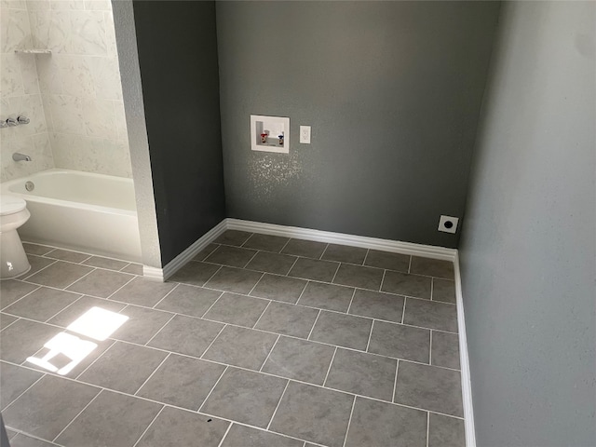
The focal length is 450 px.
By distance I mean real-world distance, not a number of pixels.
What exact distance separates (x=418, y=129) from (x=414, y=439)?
1.79 m

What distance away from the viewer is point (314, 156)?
9.93ft

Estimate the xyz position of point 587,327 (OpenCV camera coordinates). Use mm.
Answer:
(492, 177, 765)

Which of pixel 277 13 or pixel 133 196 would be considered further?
pixel 133 196

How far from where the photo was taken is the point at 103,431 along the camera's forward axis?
167cm

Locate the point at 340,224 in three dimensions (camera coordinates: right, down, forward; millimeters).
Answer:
(298, 10, 3164)

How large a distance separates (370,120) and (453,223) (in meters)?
0.86

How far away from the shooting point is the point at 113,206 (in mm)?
3551

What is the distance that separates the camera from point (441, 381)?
6.39 ft

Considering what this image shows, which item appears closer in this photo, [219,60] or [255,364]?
[255,364]

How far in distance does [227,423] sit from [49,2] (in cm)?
305

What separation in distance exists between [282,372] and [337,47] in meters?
1.92

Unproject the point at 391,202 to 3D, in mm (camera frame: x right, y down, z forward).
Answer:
(622, -139, 2988)

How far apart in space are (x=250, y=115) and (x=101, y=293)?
147cm

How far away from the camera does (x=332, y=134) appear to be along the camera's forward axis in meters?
2.93

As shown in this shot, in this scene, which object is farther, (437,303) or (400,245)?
(400,245)

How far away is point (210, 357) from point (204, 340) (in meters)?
0.13

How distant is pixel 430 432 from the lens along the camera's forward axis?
1.69 metres

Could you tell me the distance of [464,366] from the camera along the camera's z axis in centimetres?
197

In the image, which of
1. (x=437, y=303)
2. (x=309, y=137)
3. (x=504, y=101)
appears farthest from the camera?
(x=309, y=137)

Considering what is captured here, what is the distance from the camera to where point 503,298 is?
4.56ft

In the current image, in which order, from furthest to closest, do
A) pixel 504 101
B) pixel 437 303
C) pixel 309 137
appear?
pixel 309 137 > pixel 437 303 > pixel 504 101

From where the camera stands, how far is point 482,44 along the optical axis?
250cm
